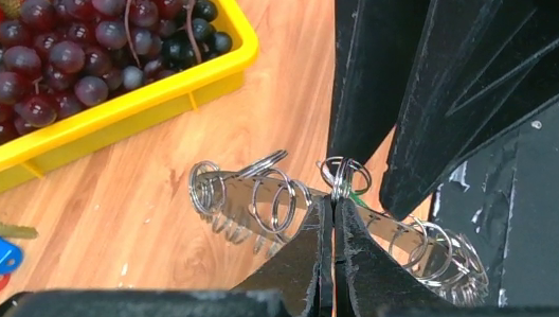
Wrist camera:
Operator: nearer the camera? the point at <150, 243> or the point at <375, 91>
Robot: point at <375, 91>
Operator: How far from the camera would you say the point at <547, 284> is, in centimetres?
Robot: 33.4
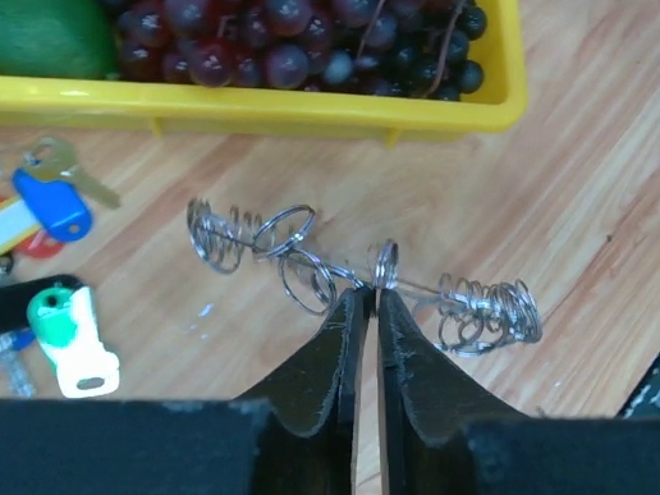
Operator: nearer the camera? the point at <385, 237> or the point at <467, 493>
Robot: point at <467, 493>
Operator: How far from the camera would you say the point at <458, 232> is, in centimetres?
Robot: 31.9
